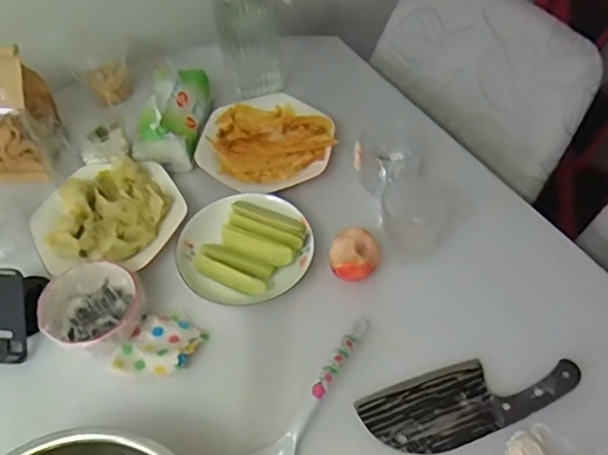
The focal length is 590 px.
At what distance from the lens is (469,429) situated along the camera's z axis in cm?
64.3

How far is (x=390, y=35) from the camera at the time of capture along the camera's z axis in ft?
3.67

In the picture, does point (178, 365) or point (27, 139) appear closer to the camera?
point (178, 365)

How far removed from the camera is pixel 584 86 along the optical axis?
85.4 centimetres

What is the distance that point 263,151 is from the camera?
2.975 ft

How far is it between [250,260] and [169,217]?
14.5 cm

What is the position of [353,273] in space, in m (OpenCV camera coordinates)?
(0.063, 0.059, 0.746)

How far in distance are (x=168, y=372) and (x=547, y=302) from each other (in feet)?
1.58

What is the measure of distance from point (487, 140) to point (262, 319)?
49.8 centimetres

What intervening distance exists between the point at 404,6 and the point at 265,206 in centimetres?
52.2

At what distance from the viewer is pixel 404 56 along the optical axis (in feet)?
3.65

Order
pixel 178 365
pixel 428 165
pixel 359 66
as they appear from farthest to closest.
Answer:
pixel 359 66, pixel 428 165, pixel 178 365

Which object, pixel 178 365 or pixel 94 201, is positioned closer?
pixel 178 365

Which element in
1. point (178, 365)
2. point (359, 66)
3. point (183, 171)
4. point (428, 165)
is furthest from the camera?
point (359, 66)

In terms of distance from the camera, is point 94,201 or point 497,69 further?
point 497,69

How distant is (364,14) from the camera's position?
164.5 cm

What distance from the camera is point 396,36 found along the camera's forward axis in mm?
1113

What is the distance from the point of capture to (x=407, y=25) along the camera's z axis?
1.09m

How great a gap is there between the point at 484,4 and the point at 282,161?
428 mm

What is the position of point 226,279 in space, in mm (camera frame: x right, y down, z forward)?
(-101, 67, 773)

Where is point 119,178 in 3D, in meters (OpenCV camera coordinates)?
(-0.275, -0.073, 0.886)

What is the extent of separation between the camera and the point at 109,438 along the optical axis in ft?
1.86

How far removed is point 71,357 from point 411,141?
0.55 meters
